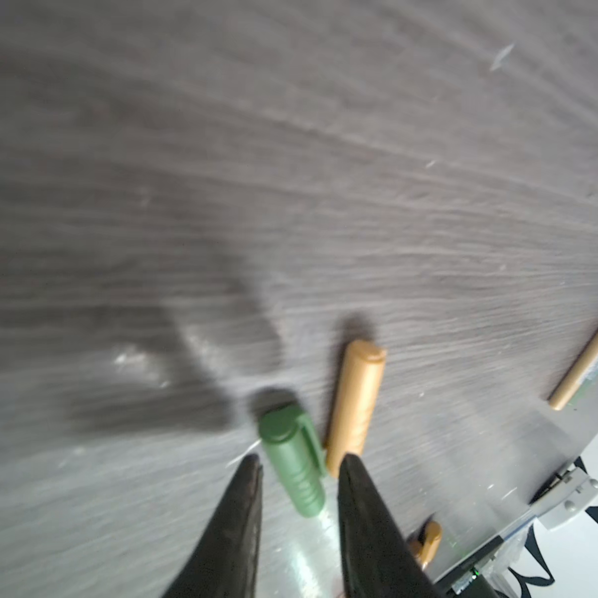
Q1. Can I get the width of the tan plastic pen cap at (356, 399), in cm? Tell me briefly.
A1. About 1.3 cm, judging by the image.

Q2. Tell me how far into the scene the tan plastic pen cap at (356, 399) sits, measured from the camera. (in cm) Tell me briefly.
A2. 10.8 cm.

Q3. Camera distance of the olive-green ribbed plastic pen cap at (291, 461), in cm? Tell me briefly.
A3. Close to 10.7 cm.

